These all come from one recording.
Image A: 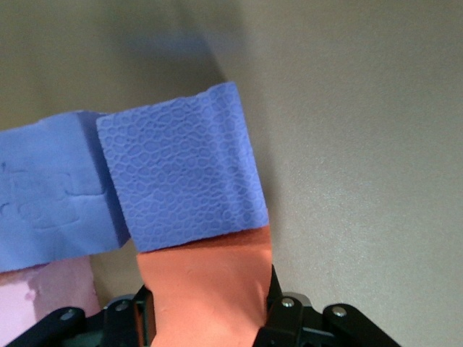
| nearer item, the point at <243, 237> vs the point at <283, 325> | The point at <283, 325> |
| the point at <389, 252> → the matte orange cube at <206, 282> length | 5 in |
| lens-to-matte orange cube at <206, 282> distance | 5 in |
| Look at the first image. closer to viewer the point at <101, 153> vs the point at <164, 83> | The point at <101, 153> |
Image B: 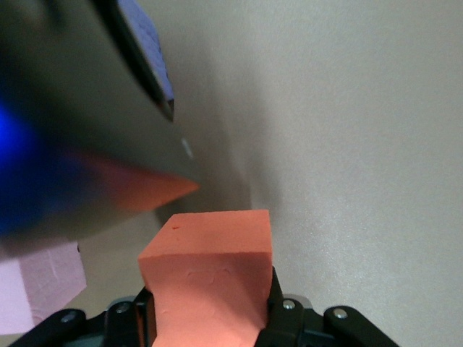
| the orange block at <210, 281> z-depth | 5 in |
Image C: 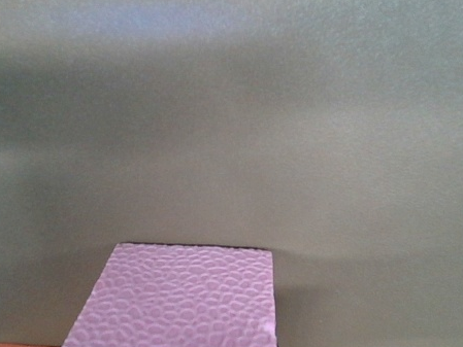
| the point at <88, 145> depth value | 6 in |
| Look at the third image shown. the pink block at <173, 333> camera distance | 4 in |
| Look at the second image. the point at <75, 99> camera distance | 4 in |
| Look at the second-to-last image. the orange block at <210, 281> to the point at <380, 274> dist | 6 in |
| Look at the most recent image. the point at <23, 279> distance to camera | 6 in |
